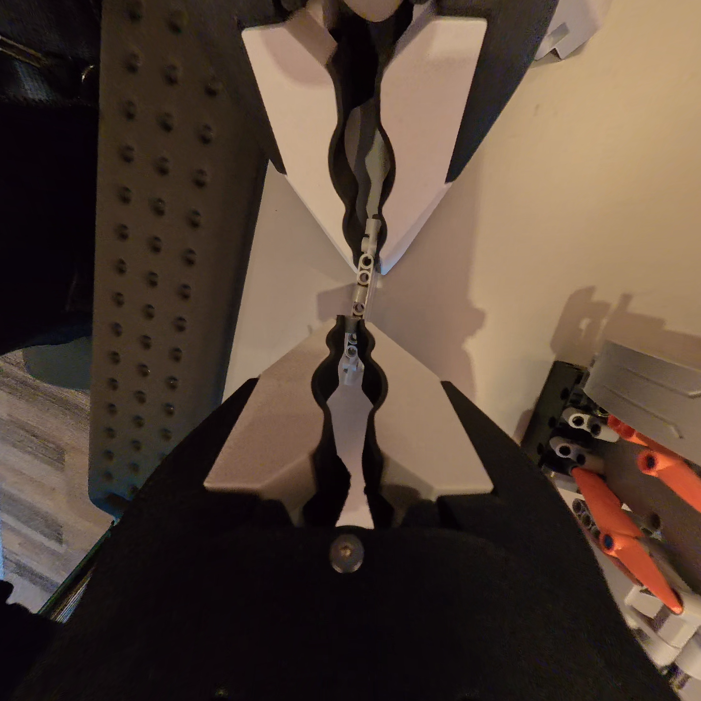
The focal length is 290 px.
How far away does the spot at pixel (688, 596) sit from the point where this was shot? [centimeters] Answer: Depth: 8.2 cm.
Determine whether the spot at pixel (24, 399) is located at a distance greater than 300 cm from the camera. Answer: no
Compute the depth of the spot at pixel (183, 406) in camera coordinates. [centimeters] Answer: It's about 20.5 cm away.
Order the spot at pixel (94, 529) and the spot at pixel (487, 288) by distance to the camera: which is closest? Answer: the spot at pixel (487, 288)
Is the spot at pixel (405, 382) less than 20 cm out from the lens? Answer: yes
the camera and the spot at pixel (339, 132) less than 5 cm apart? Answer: no
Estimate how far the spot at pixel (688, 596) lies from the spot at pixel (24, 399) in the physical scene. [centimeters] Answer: Somewhere around 198.8 cm.
